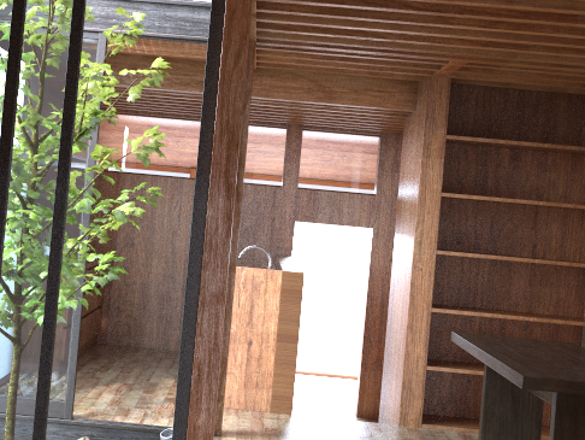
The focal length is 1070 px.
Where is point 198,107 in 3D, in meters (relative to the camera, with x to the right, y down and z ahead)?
(-0.78, -0.93, 8.79)

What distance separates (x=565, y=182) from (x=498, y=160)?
18.7 inches

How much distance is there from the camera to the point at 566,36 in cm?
527

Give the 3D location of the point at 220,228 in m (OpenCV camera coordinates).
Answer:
(-0.28, 0.03, 4.11)

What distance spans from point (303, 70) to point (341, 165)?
2425 mm

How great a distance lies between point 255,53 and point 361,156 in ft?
10.2

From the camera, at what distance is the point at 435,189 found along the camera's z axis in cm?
707

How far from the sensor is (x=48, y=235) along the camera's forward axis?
417cm

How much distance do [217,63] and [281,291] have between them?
3.11 metres

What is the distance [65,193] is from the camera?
4.15 meters

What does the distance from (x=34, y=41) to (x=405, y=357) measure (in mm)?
3758

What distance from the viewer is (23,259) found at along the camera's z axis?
416 centimetres

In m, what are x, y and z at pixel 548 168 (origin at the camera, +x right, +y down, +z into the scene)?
(1.76, -0.36, 7.48)

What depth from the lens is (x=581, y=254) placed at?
7497 mm

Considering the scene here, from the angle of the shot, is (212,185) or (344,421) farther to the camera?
(344,421)

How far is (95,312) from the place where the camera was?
9077mm

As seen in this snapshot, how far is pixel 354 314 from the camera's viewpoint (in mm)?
11796

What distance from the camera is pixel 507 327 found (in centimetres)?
749

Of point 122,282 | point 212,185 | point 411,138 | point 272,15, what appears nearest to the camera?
point 212,185

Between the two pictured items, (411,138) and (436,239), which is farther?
(411,138)

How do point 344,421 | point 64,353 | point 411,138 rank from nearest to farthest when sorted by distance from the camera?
point 64,353, point 344,421, point 411,138

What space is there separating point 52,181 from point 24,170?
0.12m

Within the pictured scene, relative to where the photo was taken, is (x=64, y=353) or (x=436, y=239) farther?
(x=436, y=239)
